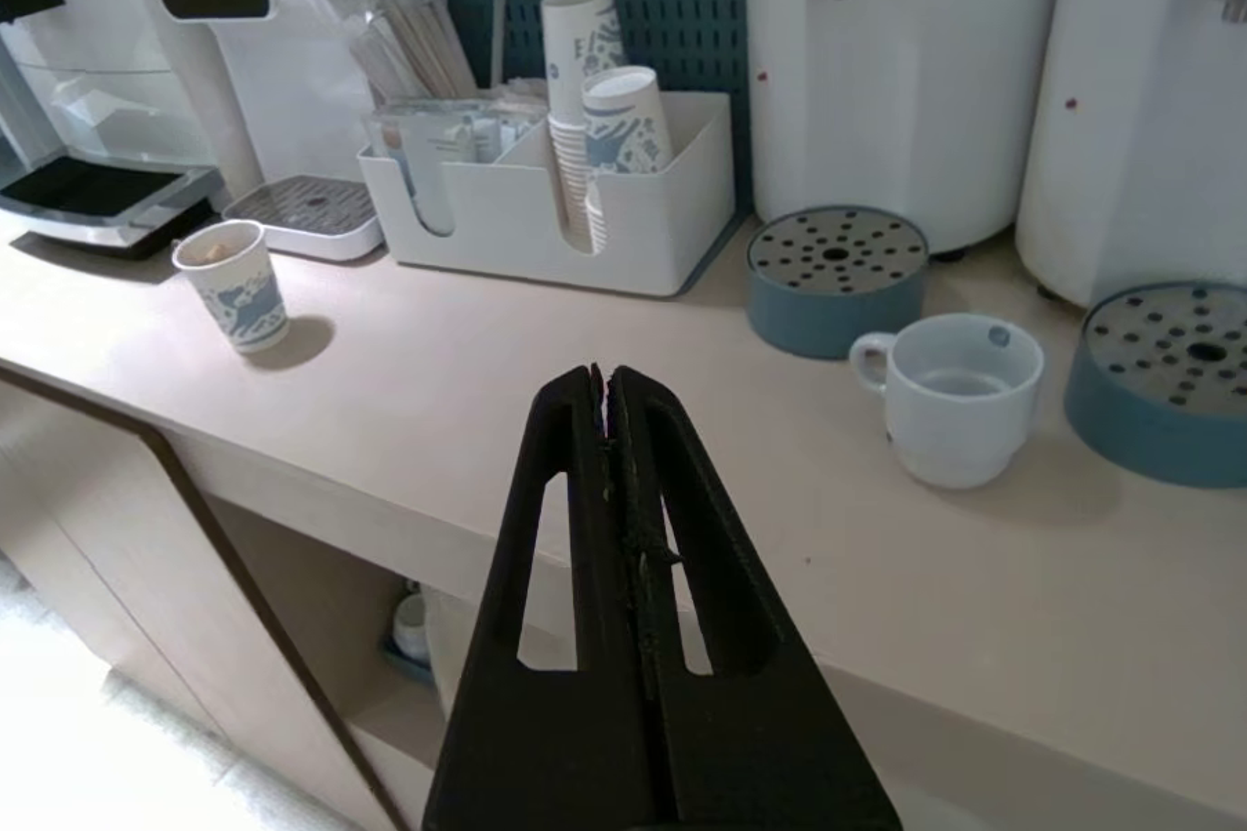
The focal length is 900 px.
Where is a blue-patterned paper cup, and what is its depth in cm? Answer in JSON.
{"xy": [629, 144], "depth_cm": 63.4}
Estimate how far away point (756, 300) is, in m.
0.621
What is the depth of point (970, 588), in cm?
44.9
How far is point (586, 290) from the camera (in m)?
0.722
